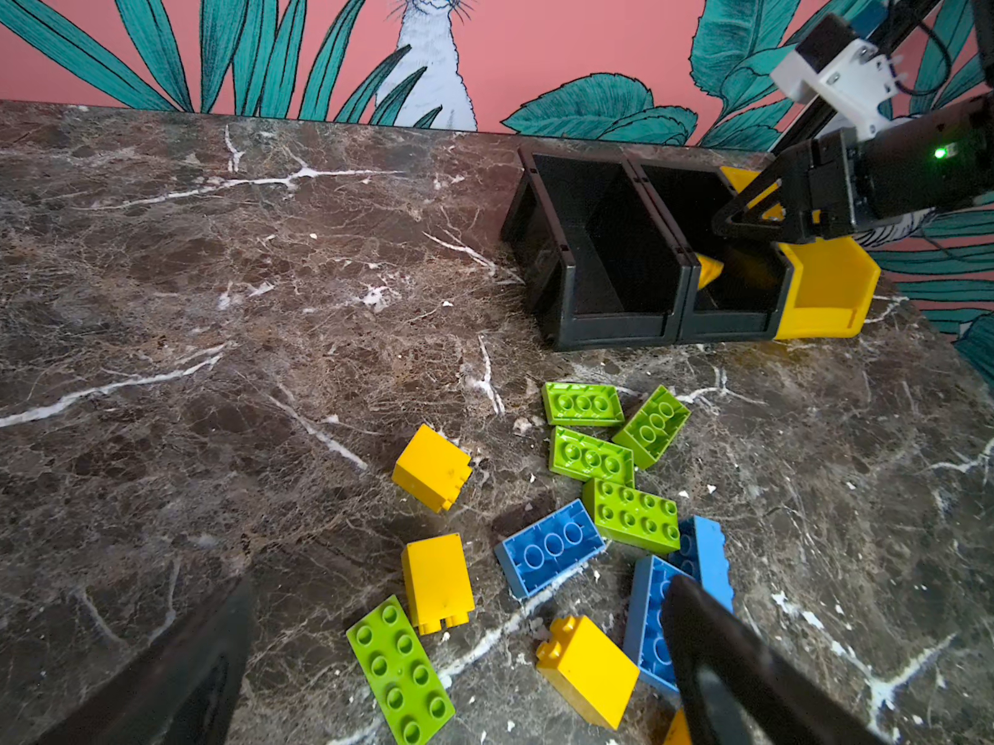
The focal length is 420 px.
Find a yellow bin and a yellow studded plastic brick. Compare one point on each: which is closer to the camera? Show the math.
Yellow bin: at (835, 272), depth ≈ 45.3 cm
Yellow studded plastic brick: at (587, 668), depth ≈ 22.7 cm
Depths: 22.7 < 45.3
Closer to the camera: yellow studded plastic brick
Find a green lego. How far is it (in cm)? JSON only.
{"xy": [405, 684], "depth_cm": 22.3}
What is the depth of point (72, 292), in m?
0.30
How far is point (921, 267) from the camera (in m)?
0.61
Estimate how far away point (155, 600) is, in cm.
22.6
